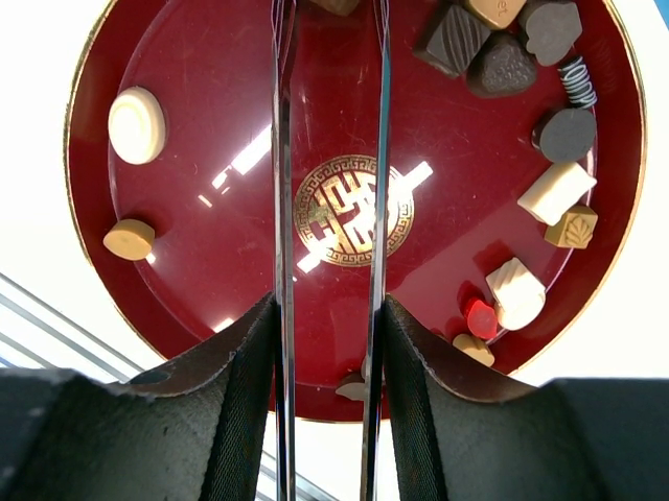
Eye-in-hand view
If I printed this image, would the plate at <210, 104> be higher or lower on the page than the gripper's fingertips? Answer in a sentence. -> In the image, the plate at <210, 104> appears higher than the gripper's fingertips.
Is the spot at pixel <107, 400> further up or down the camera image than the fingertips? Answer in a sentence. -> In the camera image, the spot at pixel <107, 400> appears further down.
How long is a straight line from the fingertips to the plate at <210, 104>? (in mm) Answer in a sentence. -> I estimate 128 millimetres.
